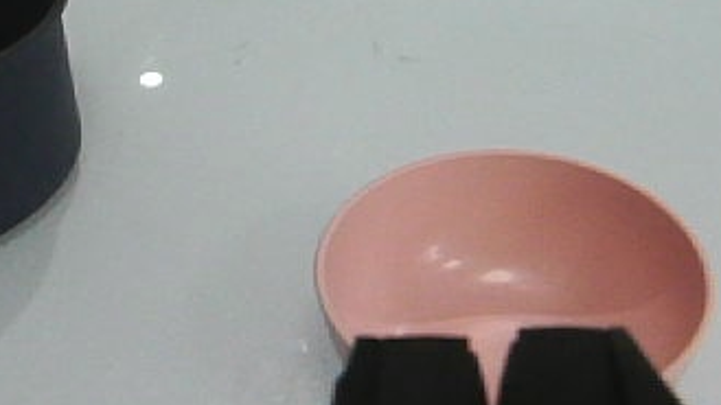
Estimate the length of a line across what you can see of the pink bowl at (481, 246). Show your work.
Actual size ≈ 13.3 cm
Edge pixels: (319, 287), (701, 255)
Size in the image = √((701 - 319)² + (287 - 255)²) = 383 px
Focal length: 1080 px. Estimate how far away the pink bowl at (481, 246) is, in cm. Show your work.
Depth = focal length × actual size / size in the image = 1080 × 13.3 / 383 = 37.5 cm
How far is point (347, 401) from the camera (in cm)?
9.9
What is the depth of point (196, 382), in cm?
39.5
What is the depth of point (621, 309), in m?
0.404
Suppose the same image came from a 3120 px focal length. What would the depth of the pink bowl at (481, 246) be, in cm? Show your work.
Depth = focal length × actual size / size in the image = 3120 × 13.3 / 383 = 108.3 cm
